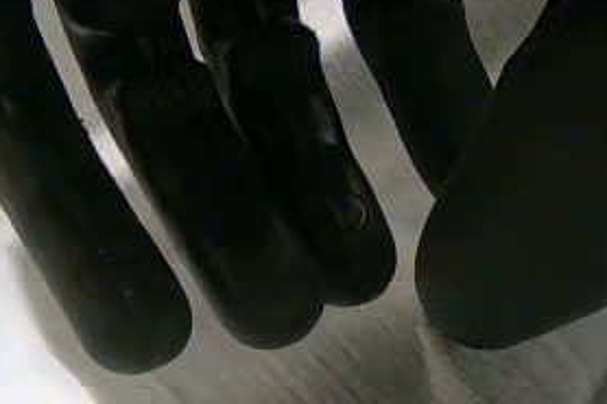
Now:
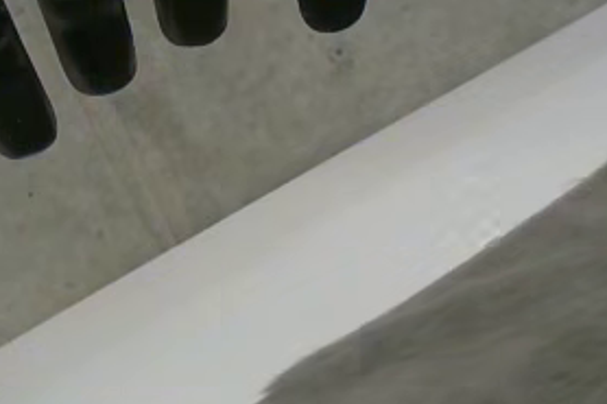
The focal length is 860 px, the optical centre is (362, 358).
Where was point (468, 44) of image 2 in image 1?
out of view
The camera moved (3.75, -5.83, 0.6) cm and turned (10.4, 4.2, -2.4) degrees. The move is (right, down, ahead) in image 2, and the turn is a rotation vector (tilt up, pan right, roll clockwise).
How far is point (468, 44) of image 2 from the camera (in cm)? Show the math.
Same point in image 1: out of view, so can't triangulate
Estimated depth ≈ 82.2 cm
